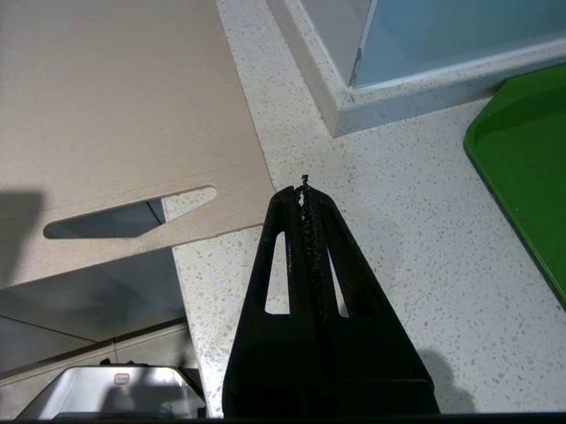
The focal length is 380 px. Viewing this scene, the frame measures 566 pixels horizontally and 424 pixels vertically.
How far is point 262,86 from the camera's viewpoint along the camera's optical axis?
381mm

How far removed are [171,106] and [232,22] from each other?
13.4 cm

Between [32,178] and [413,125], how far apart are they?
1.154ft

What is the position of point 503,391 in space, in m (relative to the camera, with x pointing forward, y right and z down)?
(0.274, 0.154, 0.126)

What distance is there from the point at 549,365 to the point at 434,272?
100 mm

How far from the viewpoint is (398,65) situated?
0.329 metres

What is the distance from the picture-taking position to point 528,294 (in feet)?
1.005

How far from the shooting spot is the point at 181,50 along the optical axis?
1.292 ft

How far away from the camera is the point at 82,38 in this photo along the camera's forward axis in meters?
0.396

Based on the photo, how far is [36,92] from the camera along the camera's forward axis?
14.26 inches

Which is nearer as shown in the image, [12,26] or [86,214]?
[86,214]

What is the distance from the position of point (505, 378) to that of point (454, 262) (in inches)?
3.48

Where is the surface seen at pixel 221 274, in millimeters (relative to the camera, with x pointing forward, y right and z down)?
(297, -50, 50)

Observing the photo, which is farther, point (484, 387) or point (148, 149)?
point (148, 149)

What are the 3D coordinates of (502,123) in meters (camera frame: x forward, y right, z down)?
(0.377, 0.209, -0.085)

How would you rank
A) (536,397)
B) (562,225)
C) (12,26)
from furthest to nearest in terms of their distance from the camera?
(12,26) > (562,225) > (536,397)

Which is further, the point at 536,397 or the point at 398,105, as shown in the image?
the point at 398,105

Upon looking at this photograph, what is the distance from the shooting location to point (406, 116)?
1.207 ft

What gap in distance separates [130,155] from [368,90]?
22.0 centimetres

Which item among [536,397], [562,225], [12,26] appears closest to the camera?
[536,397]

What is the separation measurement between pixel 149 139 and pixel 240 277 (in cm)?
15.6

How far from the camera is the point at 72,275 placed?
322 millimetres

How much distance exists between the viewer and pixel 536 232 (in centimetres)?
32.5
